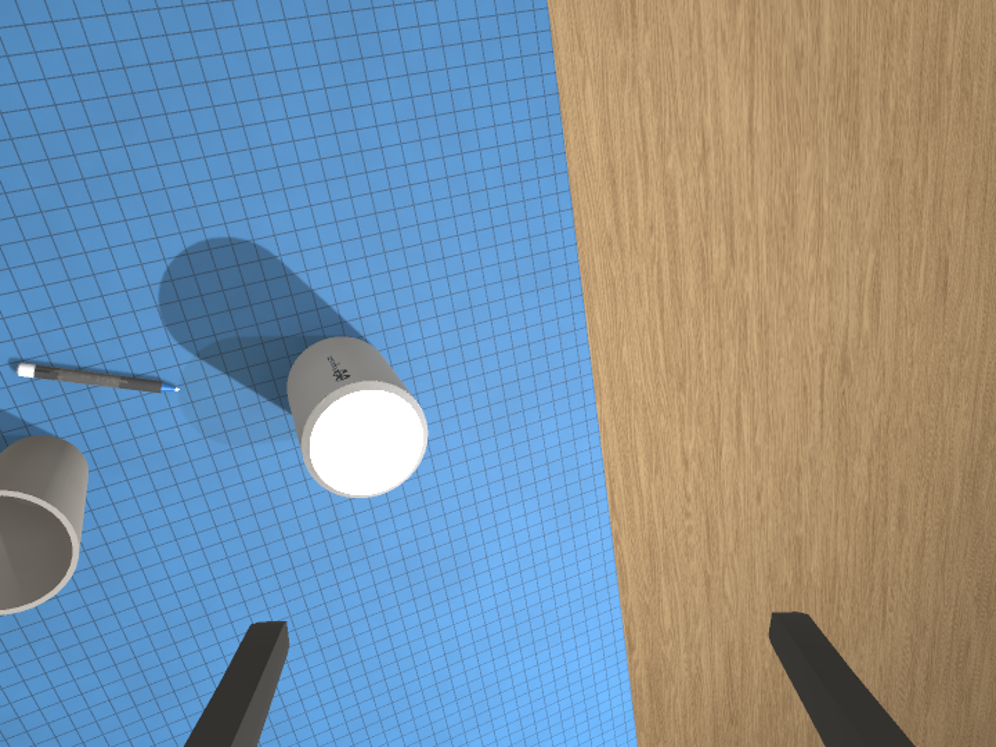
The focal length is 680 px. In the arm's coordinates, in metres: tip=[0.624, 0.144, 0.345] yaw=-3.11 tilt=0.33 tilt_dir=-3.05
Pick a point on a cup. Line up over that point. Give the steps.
Cup: pixel (32, 527)
Spot straight below the gripper: (311, 280)
Error right in the picture ≈ -0.182 m
Error up in the picture ≈ -0.137 m
Picture right, in the arm's axes = (cos(yaw), sin(yaw)) = (cos(-3.11), sin(-3.11)) = (-1.000, -0.032)
Picture up, in the arm's axes = (-sin(yaw), cos(yaw)) = (0.032, -1.000)
Move = error right × picture right + error up × picture up = -0.182 × (-1.000, -0.032) + (-0.137) × (0.032, -1.000) = (0.178, 0.143) m
Target = tip + move = (0.624, 0.144) + (0.178, 0.143) = (0.802, 0.287) m
Distance to move = √(0.178² + 0.143²) = 0.228 m
Lined up before moving (within 0.02 m)? 0.228 ≥ 0.02, so no
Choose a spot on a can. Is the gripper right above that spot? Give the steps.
Can: pixel (354, 418)
Spot straight below the gripper: (311, 280)
Error right in the picture ≈ 0.007 m
Error up in the picture ≈ -0.060 m
Picture right, in the arm's axes = (cos(yaw), sin(yaw)) = (cos(-3.11), sin(-3.11)) = (-1.000, -0.032)
Picture up, in the arm's axes = (-sin(yaw), cos(yaw)) = (0.032, -1.000)
Move = error right × picture right + error up × picture up = 0.007 × (-1.000, -0.032) + (-0.060) × (0.032, -1.000) = (-0.009, 0.060) m
Target = tip + move = (0.624, 0.144) + (-0.009, 0.060) = (0.615, 0.204) m
Distance to move = √((-0.009)² + 0.060²) = 0.061 m
Lined up (within 0.02 m)? 0.061 ≥ 0.02, so no
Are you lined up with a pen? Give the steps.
Pen: pixel (93, 378)
Spot straight below the gripper: (311, 280)
Error right in the picture ≈ -0.138 m
Error up in the picture ≈ -0.052 m
Picture right, in the arm's axes = (cos(yaw), sin(yaw)) = (cos(-3.11), sin(-3.11)) = (-1.000, -0.032)
Picture up, in the arm's axes = (-sin(yaw), cos(yaw)) = (0.032, -1.000)
Move = error right × picture right + error up × picture up = -0.138 × (-1.000, -0.032) + (-0.052) × (0.032, -1.000) = (0.136, 0.056) m
Target = tip + move = (0.624, 0.144) + (0.136, 0.056) = (0.760, 0.200) m
Distance to move = √(0.136² + 0.056²) = 0.147 m
Lined up (within 0.02 m)? 0.147 ≥ 0.02, so no
